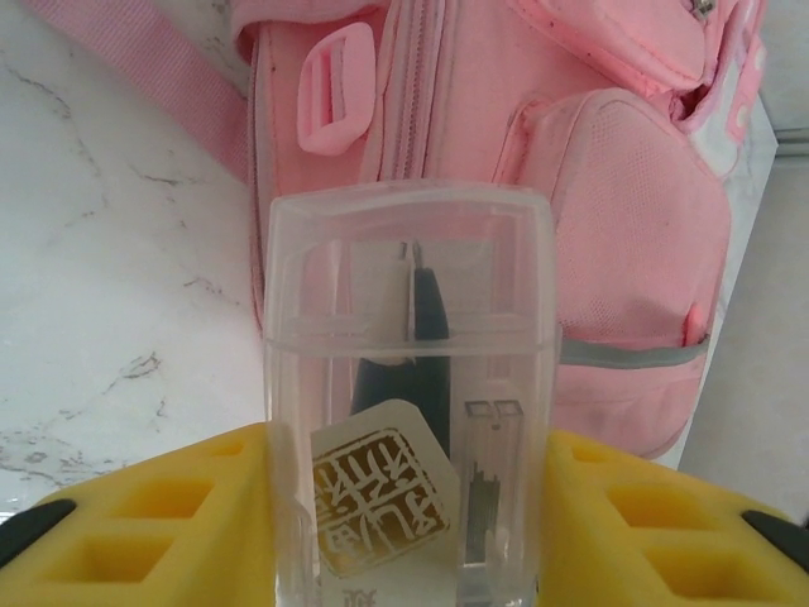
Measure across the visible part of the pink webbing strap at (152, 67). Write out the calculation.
Physical size ≈ 2.4 cm
Opposite edges: (138, 86), (180, 34)
Size in the image = √((180 − 138)² + (86 − 34)²) = 67 px
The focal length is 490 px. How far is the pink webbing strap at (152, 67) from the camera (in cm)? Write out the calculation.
Depth = focal length × physical size ÷ size in the image = 490 × 2.4 ÷ 67 = 17.6 cm
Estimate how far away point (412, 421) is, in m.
0.078
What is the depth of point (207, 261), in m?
0.195
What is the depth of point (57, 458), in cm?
17.4
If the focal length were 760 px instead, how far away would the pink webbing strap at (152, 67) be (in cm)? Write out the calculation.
Depth = focal length × physical size ÷ size in the image = 760 × 2.4 ÷ 67 = 27.2 cm
